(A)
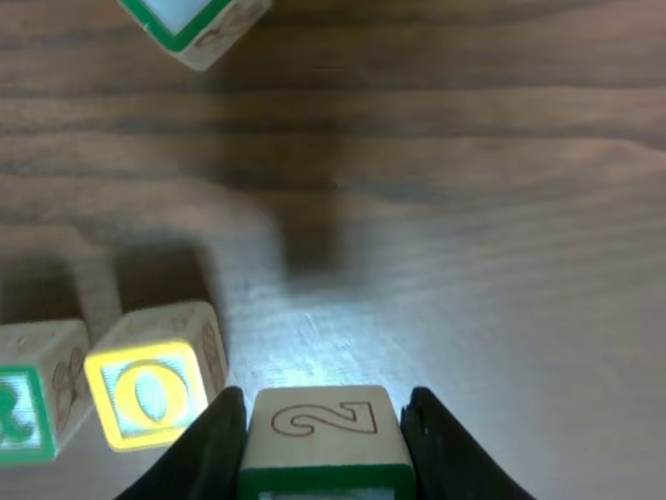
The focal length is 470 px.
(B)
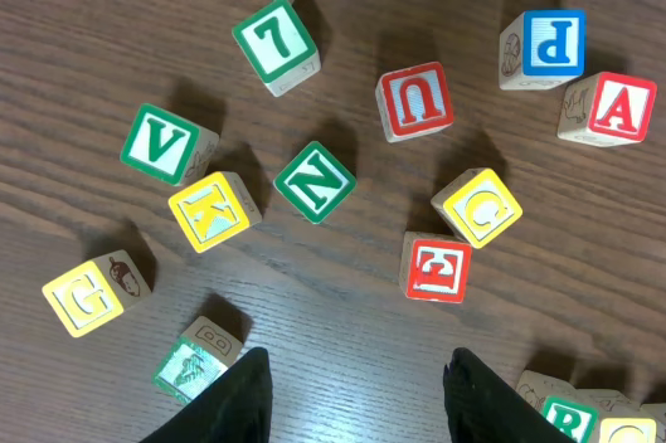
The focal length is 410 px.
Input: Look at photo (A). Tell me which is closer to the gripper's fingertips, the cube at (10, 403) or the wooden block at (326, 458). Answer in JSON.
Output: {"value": "wooden block"}
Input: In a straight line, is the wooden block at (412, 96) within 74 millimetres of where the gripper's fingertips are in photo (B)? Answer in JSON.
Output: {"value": false}
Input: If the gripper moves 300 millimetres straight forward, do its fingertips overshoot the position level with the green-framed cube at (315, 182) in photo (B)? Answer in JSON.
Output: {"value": true}
